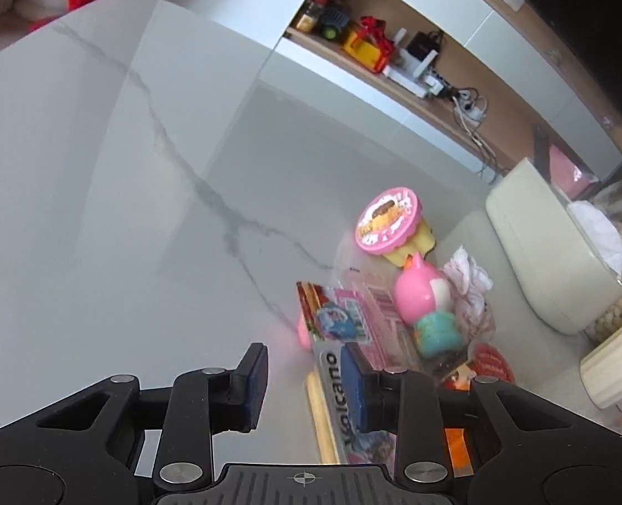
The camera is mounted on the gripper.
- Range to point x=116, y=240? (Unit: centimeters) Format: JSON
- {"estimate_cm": 18.6}
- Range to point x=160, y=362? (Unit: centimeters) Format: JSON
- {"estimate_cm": 16.0}
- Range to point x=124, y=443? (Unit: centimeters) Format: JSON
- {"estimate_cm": 7.2}
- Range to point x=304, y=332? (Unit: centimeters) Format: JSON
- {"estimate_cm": 21.1}
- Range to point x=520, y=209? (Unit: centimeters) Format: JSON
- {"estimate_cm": 48.5}
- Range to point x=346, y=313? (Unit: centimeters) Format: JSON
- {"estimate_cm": 23.1}
